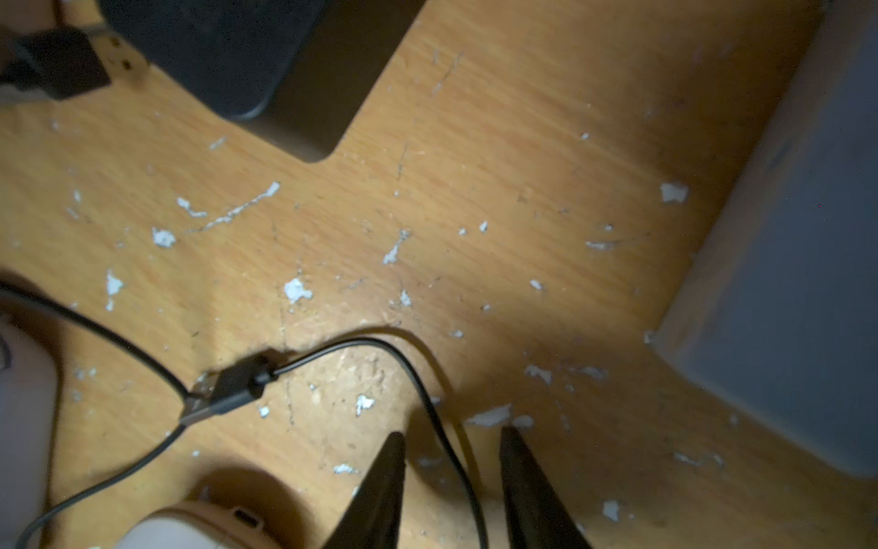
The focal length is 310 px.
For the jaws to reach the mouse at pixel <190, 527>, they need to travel 8.1 cm left, 1.7 cm down and 1.2 cm back.
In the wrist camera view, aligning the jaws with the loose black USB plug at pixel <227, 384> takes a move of 7.5 cm left and 1.3 cm up.
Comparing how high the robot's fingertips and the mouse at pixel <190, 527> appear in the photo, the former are higher.
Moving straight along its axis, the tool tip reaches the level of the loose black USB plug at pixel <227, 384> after 1.1 cm.
